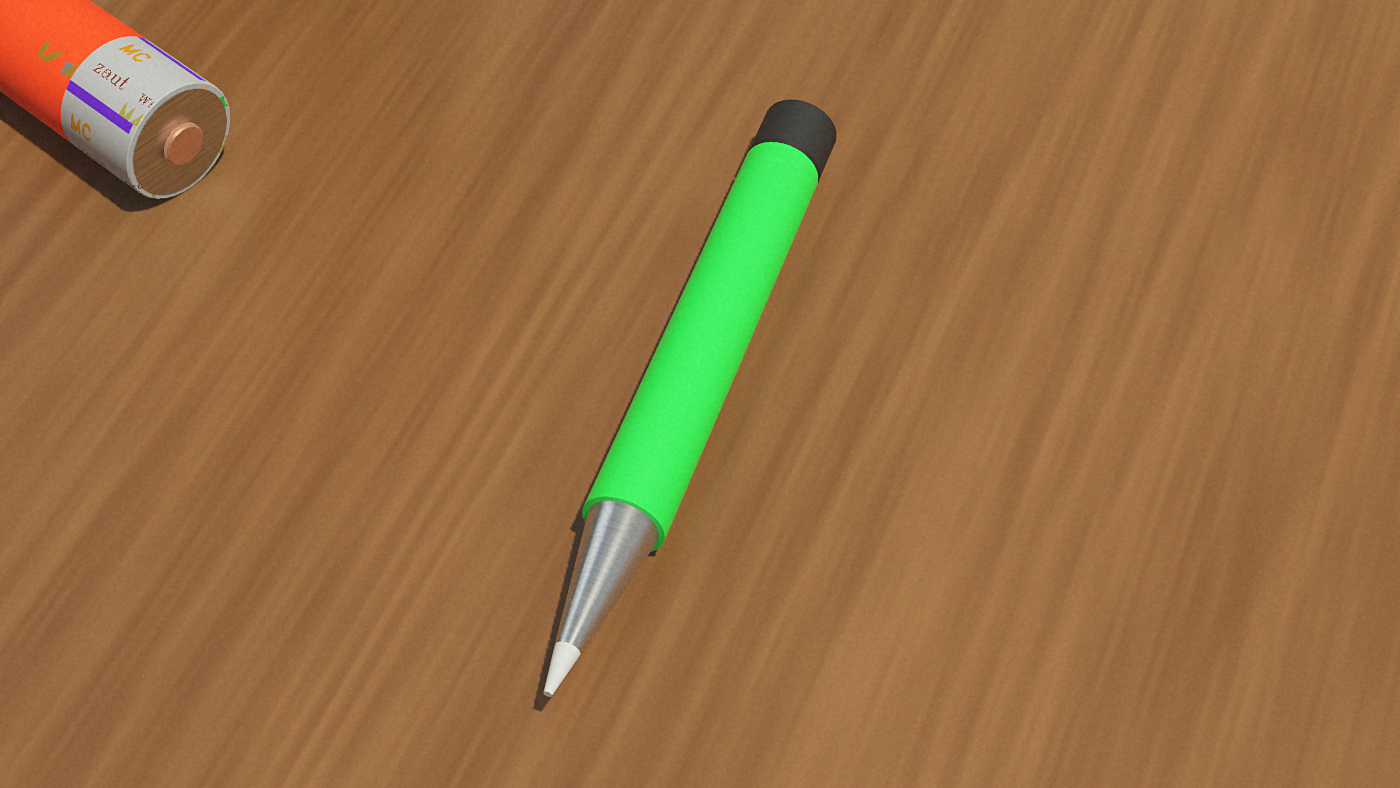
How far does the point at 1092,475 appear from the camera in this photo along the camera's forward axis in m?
0.312

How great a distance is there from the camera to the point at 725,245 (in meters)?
0.324

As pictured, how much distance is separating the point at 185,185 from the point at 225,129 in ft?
0.037

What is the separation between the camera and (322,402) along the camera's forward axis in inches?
12.59

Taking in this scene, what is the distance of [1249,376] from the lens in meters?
0.325

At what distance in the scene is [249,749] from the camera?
0.928 feet

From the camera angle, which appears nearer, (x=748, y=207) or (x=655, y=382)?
(x=655, y=382)

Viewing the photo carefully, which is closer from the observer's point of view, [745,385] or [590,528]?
[590,528]

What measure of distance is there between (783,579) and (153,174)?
0.122 meters

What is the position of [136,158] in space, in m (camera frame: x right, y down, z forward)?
(-0.089, -0.037, 0.333)

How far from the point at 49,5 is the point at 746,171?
0.382 ft

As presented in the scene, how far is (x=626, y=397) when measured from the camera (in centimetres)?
32.1

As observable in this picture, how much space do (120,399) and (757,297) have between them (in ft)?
0.319

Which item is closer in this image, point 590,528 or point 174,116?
point 590,528

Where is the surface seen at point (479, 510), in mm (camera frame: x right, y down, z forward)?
(-32, 17, 308)

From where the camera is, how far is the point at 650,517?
29.5cm

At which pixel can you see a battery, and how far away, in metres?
(112, 93), 0.333 metres

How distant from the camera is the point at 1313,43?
1.221ft
